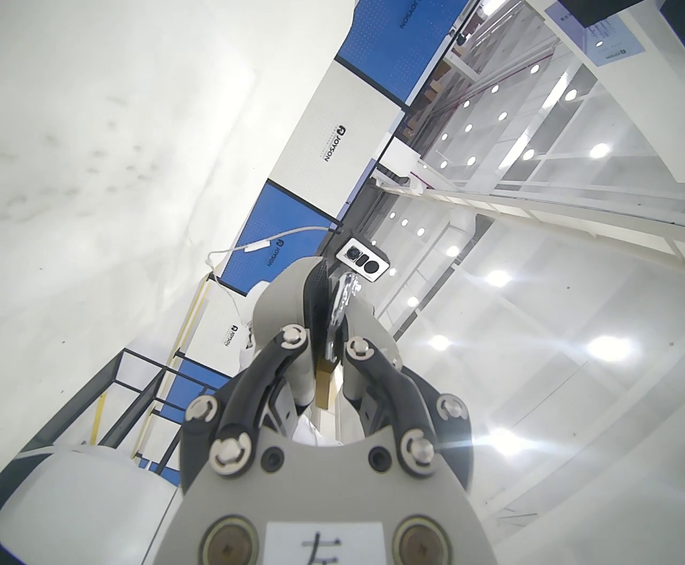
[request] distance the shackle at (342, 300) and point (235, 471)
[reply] About 7.5 cm
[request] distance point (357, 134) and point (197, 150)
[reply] About 292.1 cm
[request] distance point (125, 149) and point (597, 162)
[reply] About 523.7 cm
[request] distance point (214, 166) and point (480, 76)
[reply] About 752.2 cm
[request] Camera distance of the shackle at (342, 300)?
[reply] About 11.6 cm
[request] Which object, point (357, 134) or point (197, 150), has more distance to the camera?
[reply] Point (357, 134)
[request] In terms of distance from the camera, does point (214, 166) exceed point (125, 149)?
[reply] Yes
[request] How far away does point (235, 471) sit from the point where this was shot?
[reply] About 5.4 cm
